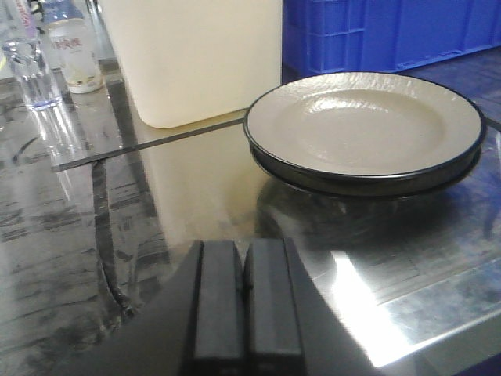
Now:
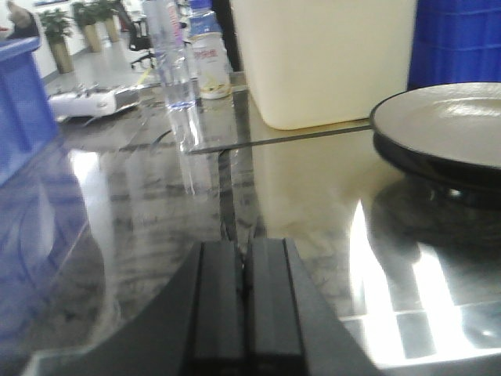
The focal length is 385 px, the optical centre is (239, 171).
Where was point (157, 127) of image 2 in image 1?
[17, 136]
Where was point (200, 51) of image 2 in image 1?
[60, 40]
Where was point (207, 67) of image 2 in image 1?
[71, 58]
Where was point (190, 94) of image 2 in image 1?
[54, 89]
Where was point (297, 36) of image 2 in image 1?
[161, 30]
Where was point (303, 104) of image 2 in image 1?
[180, 101]
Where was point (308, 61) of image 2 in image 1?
[178, 56]
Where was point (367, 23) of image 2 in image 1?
[233, 13]
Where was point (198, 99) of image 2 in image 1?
[66, 94]
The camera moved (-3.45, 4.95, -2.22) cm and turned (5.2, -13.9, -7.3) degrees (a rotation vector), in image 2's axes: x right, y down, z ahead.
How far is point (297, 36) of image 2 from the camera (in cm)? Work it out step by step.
In image 1: (161, 30)
Lens distortion: small
Without the rotation = (161, 30) rotated by (-5.2, 13.9, 7.3) degrees = (272, 68)
Parallax in y = 68 - 36 = 32 px
Pixels from centre = 68 - 171 = -103 px
Depth = (focal length * move down - pixels from centre * move ahead) / parallax = (385 * 4.95 - (-103) * (-2.22)) / 32 = (1905.75 - 228.66) / 32 = 1677.09 / 32 = 52.4 cm
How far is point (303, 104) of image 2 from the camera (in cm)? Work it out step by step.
In image 1: (180, 101)
Lens distortion: small
Without the rotation = (180, 101) rotated by (-5.2, 13.9, 7.3) degrees = (281, 136)
Parallax in y = 136 - 104 = 32 px
Pixels from centre = 136 - 171 = -35 px
Depth = (focal length * move down - pixels from centre * move ahead) / parallax = (385 * 4.95 - (-35) * (-2.22)) / 32 = (1905.75 - 77.7) / 32 = 1828.05 / 32 = 57.1 cm
